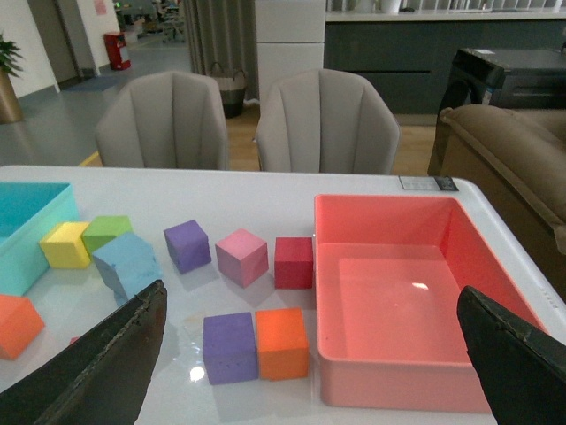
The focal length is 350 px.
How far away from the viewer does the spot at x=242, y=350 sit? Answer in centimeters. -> 40.7 centimeters
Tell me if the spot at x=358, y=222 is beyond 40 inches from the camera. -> no
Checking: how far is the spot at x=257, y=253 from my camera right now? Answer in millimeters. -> 569 millimeters
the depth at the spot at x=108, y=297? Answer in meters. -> 0.560 meters
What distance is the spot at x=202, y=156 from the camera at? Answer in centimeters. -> 118.3 centimeters
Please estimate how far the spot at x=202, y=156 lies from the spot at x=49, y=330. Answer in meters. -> 0.776 meters
